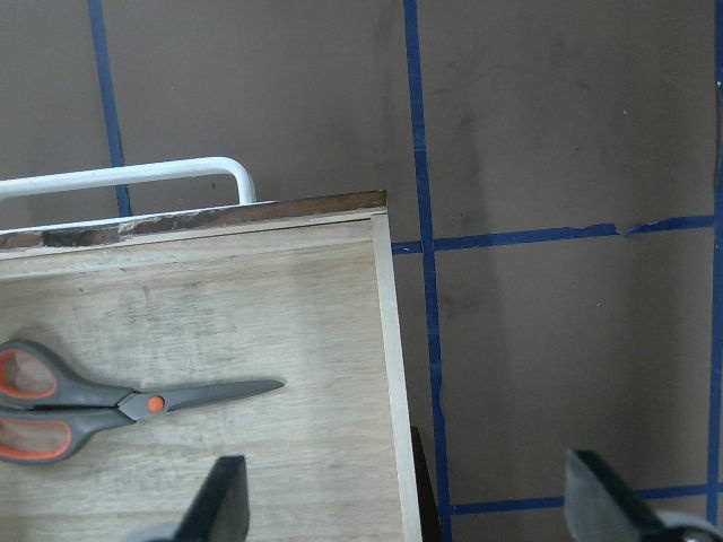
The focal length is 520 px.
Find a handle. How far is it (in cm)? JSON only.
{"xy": [36, 437], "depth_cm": 33.6}
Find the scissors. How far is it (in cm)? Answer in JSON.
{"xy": [61, 409], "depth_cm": 33.3}
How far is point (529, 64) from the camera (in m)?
0.408
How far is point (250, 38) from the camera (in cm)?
40.7
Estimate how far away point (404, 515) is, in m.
0.291
